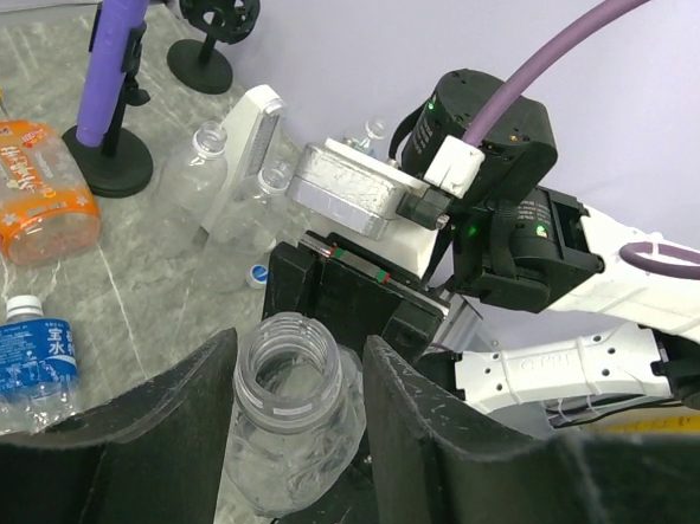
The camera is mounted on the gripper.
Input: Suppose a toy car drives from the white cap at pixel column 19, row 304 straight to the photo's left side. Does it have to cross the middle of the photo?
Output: no
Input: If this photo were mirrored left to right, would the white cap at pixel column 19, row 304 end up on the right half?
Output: yes
